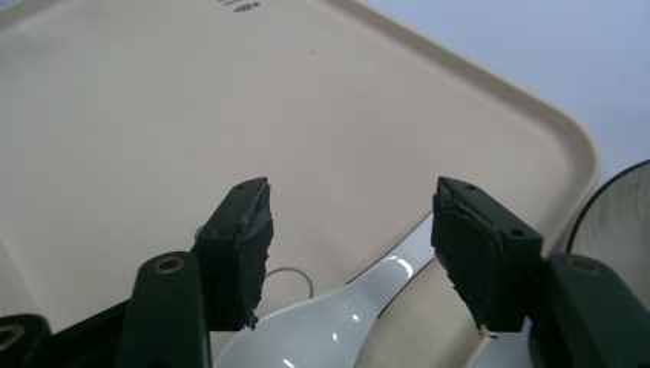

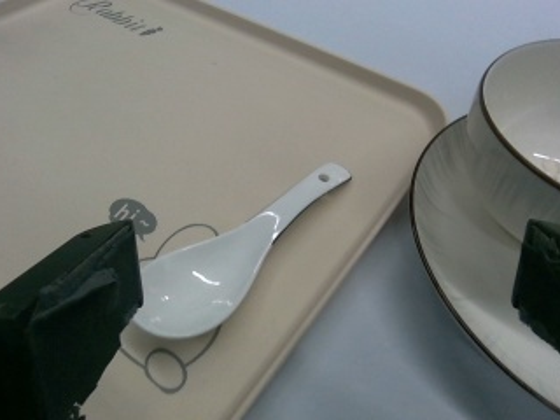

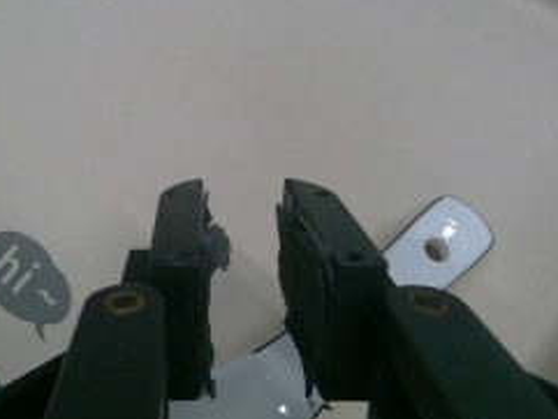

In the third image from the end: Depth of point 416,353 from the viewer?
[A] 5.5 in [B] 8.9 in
[A]
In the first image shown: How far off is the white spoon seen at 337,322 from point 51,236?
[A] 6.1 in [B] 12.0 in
[A]
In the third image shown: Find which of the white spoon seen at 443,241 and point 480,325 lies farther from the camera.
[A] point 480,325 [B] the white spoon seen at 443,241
[B]
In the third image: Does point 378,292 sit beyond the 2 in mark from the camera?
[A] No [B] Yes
[B]
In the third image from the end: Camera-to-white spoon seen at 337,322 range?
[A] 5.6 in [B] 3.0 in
[A]
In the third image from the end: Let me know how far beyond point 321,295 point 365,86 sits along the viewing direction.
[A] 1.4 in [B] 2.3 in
[B]
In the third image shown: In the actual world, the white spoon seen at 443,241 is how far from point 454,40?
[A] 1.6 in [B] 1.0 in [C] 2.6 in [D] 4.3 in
[C]
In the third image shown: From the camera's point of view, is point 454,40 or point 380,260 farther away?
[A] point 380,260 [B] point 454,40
[B]
